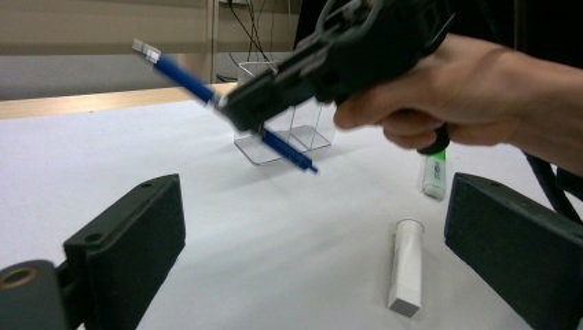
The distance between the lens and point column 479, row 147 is 494 mm.
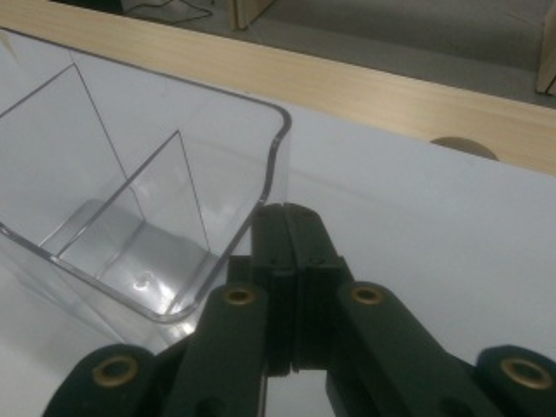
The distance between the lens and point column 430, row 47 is 1602 mm.
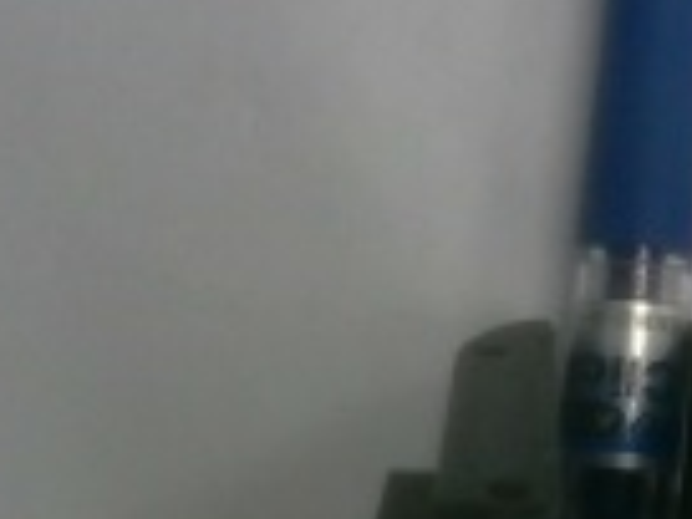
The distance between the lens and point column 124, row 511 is 115 mm.
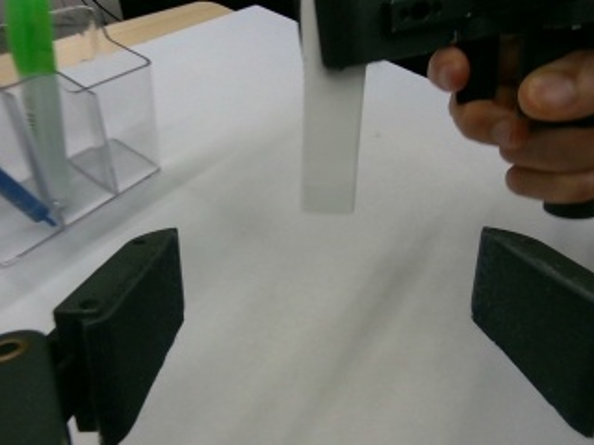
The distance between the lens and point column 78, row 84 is 228 mm.
